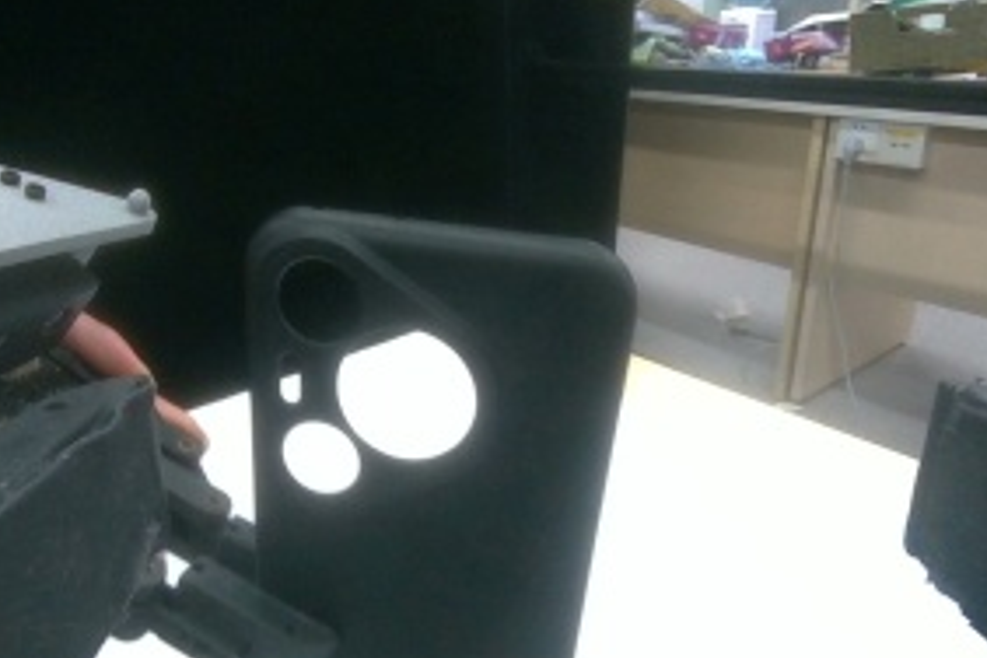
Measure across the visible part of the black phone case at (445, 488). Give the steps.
Physical span ≈ 7.5 cm
Opposite edges: (257, 488), (600, 488)
Span in pixels = 600 - 257 = 343 px
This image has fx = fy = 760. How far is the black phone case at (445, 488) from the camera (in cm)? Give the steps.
Distance from the camera = focal length * physical span / span in pixels = 760 * 7.5 / 343 = 16.6 cm
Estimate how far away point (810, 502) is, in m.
0.413
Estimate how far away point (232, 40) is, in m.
1.209
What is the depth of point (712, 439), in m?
0.477
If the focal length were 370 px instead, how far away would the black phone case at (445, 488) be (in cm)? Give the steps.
Distance from the camera = focal length * physical span / span in pixels = 370 * 7.5 / 343 = 8.1 cm
